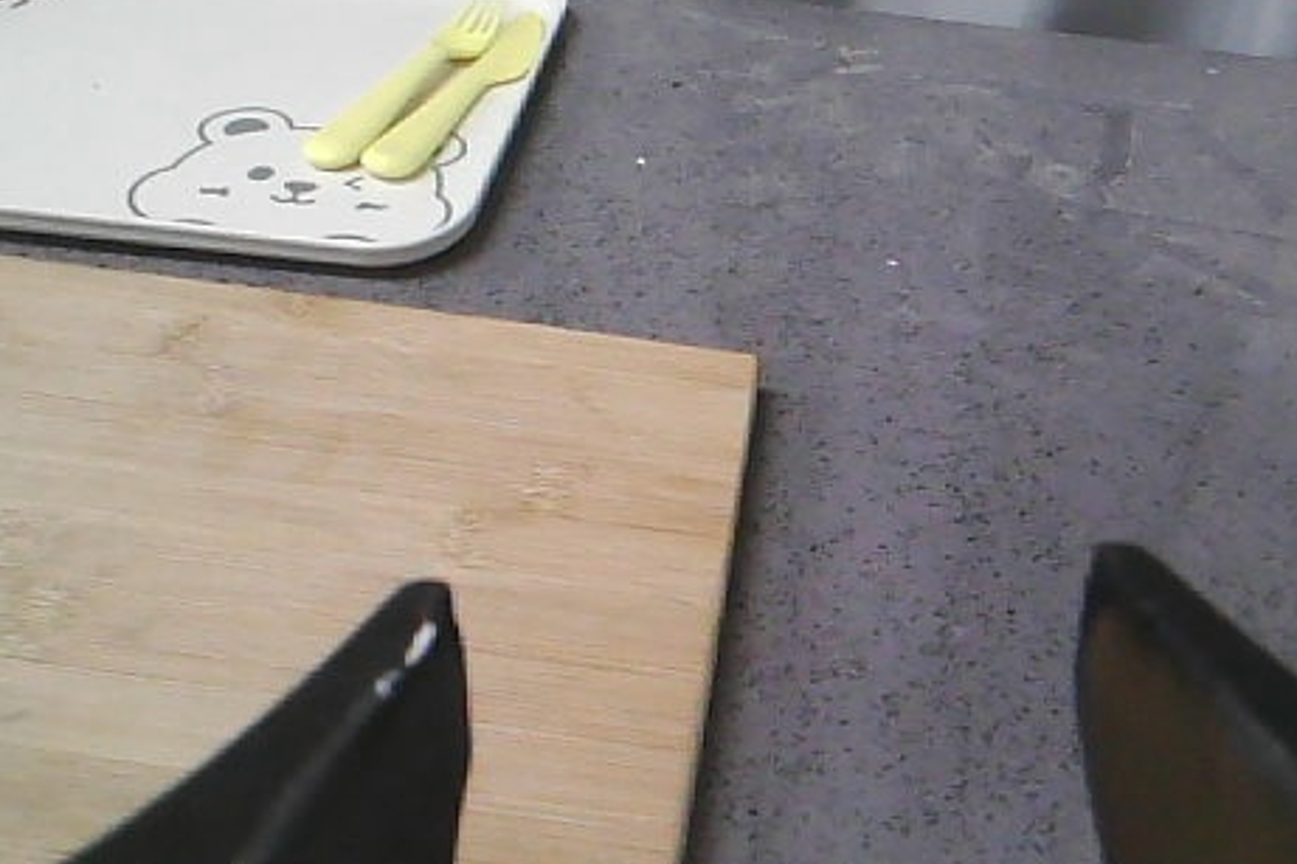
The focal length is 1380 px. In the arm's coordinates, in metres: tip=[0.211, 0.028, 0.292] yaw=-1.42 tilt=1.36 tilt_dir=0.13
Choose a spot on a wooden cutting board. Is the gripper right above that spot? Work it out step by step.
Wooden cutting board: pixel (150, 488)
Spot straight below the gripper: below the image
Offset right in the image ~ -0.155 m
Offset up in the image ~ 0.202 m
Image right, in the arm's axes = (cos(yaw), sin(yaw)) = (cos(-1.42), sin(-1.42)) = (0.150, -0.989)
Image up, in the arm's axes = (-sin(yaw), cos(yaw)) = (0.989, 0.150)
Move = offset right * image right + offset up * image up = -0.155 * (0.150, -0.989) + 0.202 * (0.989, 0.150) = (0.177, 0.184) m
Target = tip + move = (0.211, 0.028) + (0.177, 0.184) = (0.388, 0.212) m
Length of the move = sqrt(0.177**2 + 0.184**2) = 0.255 m
Lined up (within 0.02 m)? 0.255 >= 0.02, so no
